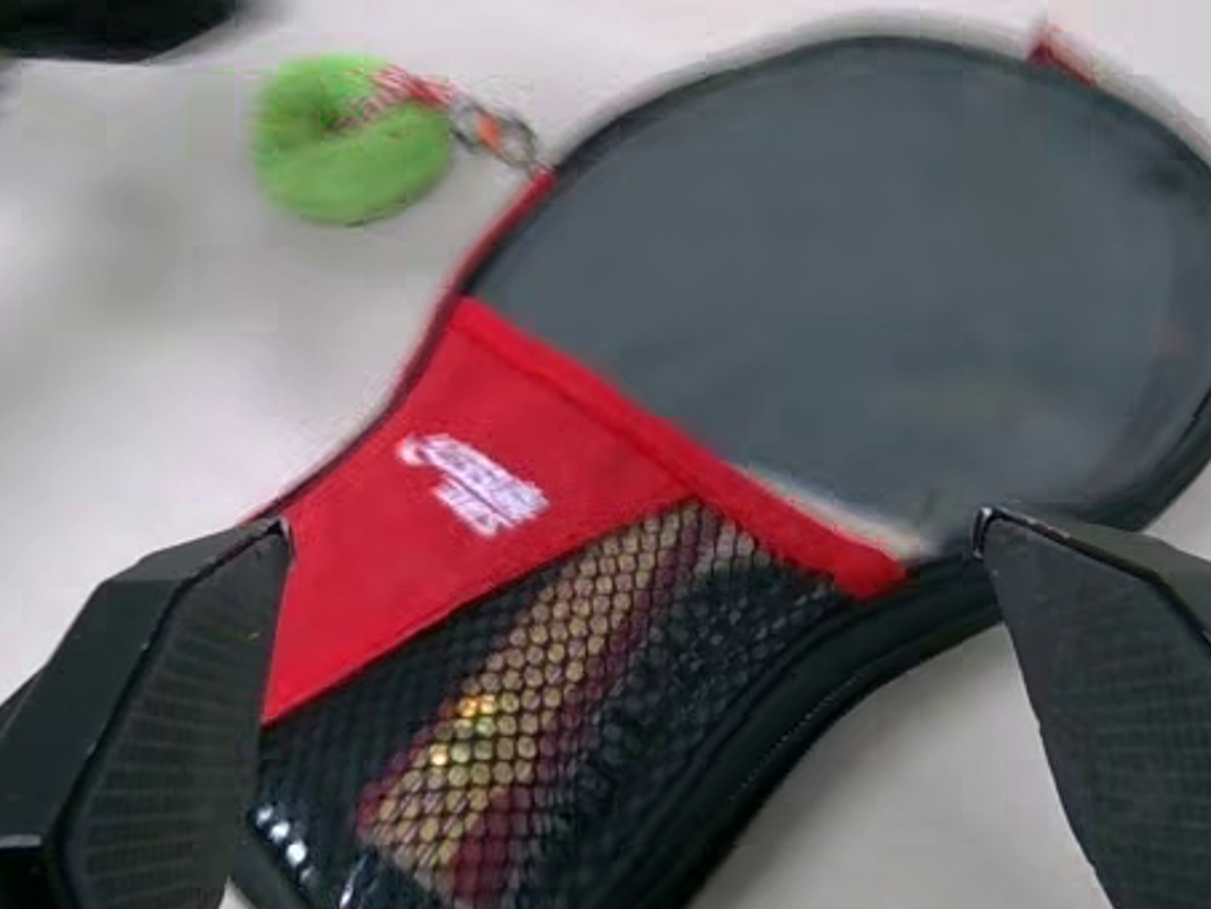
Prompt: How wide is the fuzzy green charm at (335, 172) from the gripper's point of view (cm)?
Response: It's about 6.0 cm across.

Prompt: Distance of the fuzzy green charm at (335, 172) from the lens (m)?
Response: Roughly 0.309 m.

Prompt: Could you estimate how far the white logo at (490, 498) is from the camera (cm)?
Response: 23.1 cm or so.

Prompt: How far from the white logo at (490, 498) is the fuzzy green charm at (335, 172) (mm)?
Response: Around 131 mm, point to point.

